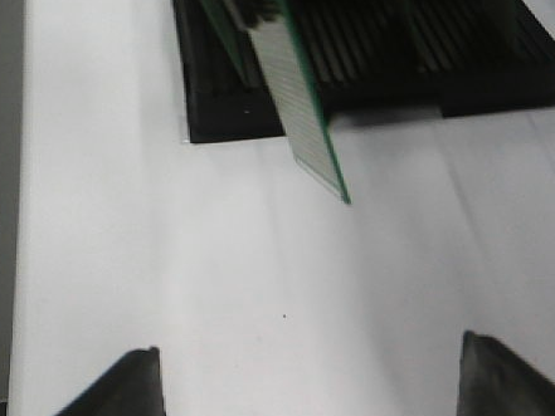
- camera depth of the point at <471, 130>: 16 inches
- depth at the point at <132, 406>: 4 inches
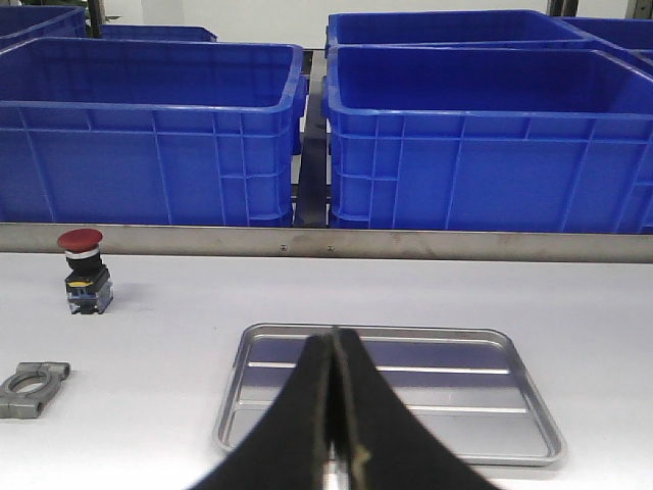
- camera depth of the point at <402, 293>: 20 inches
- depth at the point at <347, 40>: 38 inches
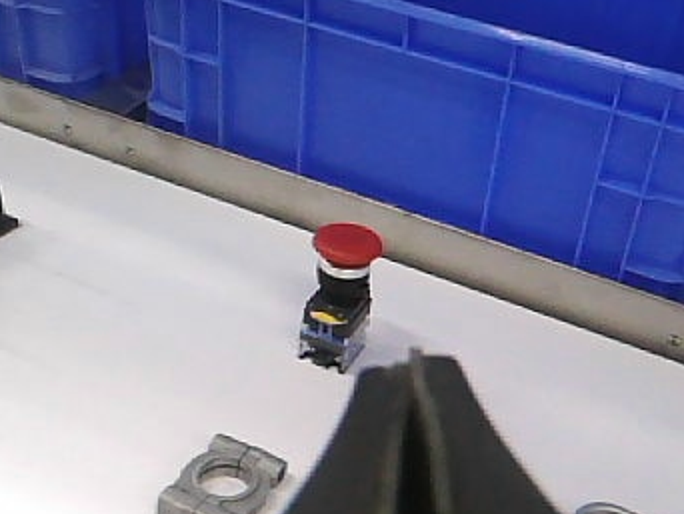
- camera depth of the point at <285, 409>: 20 inches
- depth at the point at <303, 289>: 24 inches
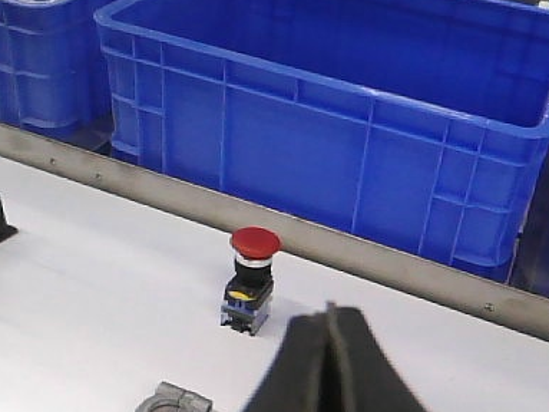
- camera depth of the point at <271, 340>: 21 inches
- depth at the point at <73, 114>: 30 inches
